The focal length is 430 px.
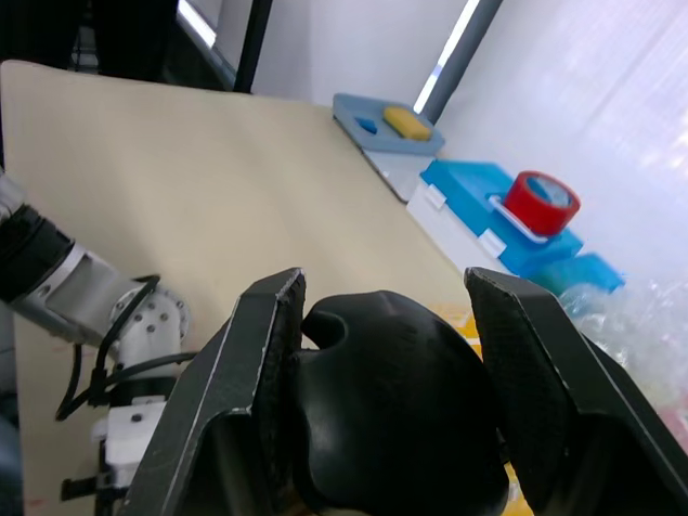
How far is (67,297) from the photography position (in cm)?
29.3

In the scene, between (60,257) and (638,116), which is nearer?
(60,257)

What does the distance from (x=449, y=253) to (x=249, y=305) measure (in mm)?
620

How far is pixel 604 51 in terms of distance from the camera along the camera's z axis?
82.3 cm

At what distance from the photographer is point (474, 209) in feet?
2.05

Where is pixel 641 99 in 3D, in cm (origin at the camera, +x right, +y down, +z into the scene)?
(56.1, -29.9, 78.0)

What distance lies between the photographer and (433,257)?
26.35 inches

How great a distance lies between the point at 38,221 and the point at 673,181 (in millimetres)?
937

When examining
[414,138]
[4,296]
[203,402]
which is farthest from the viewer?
[414,138]

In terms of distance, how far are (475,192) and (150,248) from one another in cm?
46.6

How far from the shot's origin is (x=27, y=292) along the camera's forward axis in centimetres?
27.6

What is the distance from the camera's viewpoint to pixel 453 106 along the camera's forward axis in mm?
1117

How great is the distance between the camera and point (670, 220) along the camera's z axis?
76.0cm

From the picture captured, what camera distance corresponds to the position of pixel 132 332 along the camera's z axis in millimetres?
301

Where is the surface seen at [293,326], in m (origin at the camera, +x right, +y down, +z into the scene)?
(-0.010, 0.014, 0.086)

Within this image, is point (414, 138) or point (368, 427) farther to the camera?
point (414, 138)

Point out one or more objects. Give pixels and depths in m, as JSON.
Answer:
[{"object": "black handle", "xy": [388, 420], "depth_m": 0.069}]

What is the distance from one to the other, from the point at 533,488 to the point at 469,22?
3.888 ft
